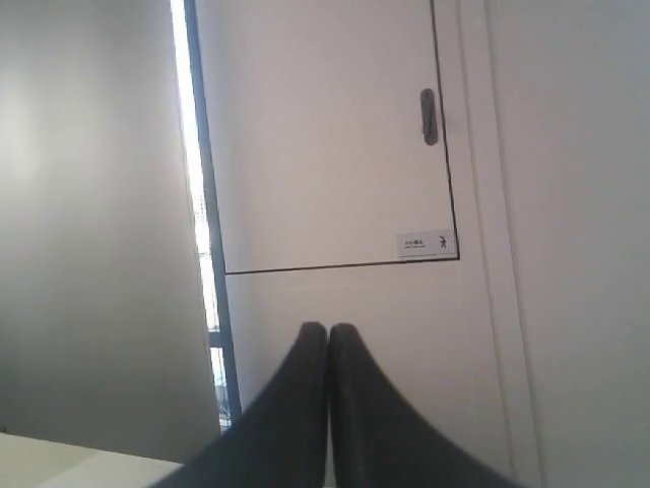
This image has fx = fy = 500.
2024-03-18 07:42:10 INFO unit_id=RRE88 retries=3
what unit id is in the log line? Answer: RRE88
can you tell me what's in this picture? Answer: it shows a tall pale wall with a panel outlined by dark seams, a narrow gap of daylight on the left, and two dark gripper fingers at the bottom.
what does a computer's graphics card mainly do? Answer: renders images for the display
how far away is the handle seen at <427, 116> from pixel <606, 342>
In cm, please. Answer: It's about 51 cm.
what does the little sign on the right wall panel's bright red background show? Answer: the sign isn't red, it's pale grey with a small dark figure and text
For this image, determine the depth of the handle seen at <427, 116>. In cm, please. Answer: 97 cm from the camera.
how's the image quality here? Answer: it's a bit soft and grainy, with dim, slightly pinkish light and a bright strip on the left.
